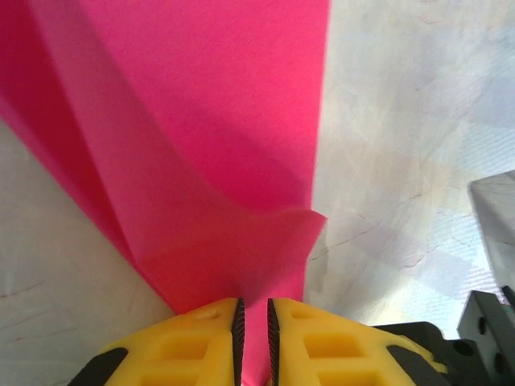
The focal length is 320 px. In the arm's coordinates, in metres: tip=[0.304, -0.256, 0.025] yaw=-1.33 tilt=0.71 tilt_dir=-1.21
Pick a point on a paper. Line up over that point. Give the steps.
Paper: at (201, 145)
Where the gripper would land: (245, 304)
Gap right in the image: about -0.011 m
Gap up in the image: about 0.051 m
Image right, in the arm's axes = (cos(yaw), sin(yaw)) = (cos(-1.33), sin(-1.33)) = (0.238, -0.971)
Image up, in the arm's axes = (-sin(yaw), cos(yaw)) = (0.971, 0.238)
Move = gap right * image right + gap up * image up = -0.011 * (0.238, -0.971) + 0.051 * (0.971, 0.238) = (0.047, 0.023) m
Target = tip + move = (0.304, -0.256) + (0.047, 0.023) = (0.351, -0.233) m
Length of the move = sqrt(0.047^2 + 0.023^2) = 0.052 m
Lined up before moving (within 0.02 m)? 0.052 >= 0.02, so no
